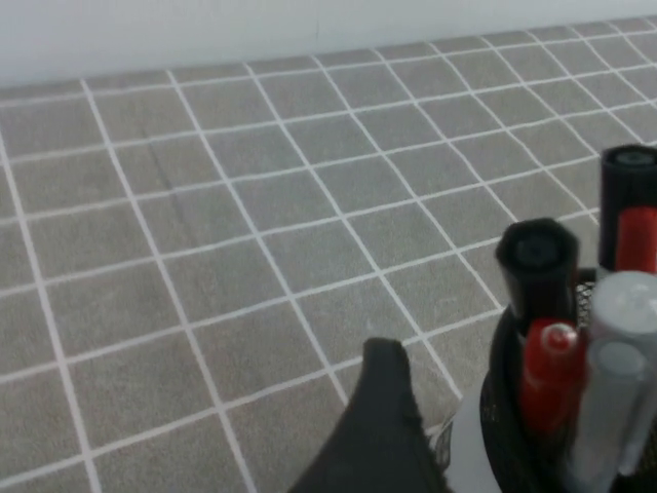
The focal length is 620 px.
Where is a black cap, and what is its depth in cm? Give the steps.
Position in the image: (537, 252)
Edge pixels: (529, 221), (557, 318)
Span in pixels = √((557 - 529)² + (318 - 221)²) = 101 px
Real span ≈ 2.1 cm
Distance = focal length · real span / span in pixels = 620 · 2.1 / 101 = 12.9 cm
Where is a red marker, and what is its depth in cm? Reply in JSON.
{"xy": [555, 348], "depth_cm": 12.1}
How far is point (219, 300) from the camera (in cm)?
27.1
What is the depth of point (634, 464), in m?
0.132
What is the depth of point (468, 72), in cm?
43.6
